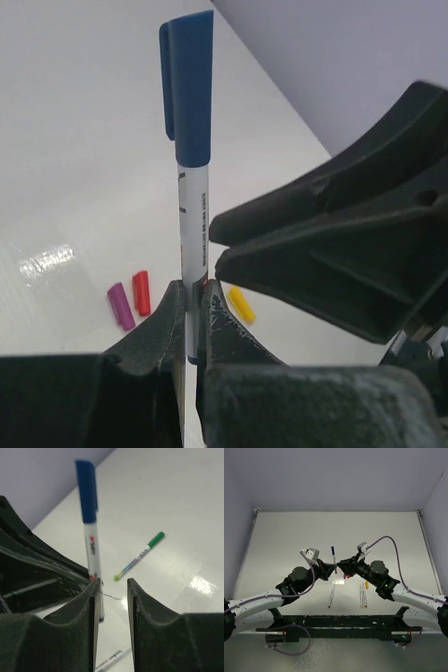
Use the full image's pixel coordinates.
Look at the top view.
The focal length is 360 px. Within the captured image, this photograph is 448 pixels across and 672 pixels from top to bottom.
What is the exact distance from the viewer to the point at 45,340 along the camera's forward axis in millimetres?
274

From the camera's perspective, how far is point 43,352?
268mm

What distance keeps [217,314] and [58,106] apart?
14.87 inches

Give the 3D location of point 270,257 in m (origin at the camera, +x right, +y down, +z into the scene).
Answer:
(0.018, 0.013, 0.141)

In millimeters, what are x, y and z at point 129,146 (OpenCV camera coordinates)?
(-111, -91, 425)

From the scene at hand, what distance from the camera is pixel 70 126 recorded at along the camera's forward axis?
39.2cm

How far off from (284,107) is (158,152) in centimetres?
33.8

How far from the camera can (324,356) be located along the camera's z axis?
419 mm

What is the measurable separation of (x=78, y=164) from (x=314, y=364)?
0.34 metres

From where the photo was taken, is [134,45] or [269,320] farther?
[134,45]

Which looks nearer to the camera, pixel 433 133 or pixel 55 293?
pixel 433 133

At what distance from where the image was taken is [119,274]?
1.100ft

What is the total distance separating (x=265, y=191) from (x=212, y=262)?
166 mm

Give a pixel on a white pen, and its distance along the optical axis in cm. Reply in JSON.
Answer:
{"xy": [195, 220], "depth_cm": 12.1}

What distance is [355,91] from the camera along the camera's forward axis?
0.66 metres

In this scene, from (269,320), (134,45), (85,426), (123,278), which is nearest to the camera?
(85,426)

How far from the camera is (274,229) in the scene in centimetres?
16.8

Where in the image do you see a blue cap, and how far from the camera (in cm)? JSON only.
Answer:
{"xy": [193, 88], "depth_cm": 9.7}

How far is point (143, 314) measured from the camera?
323 mm
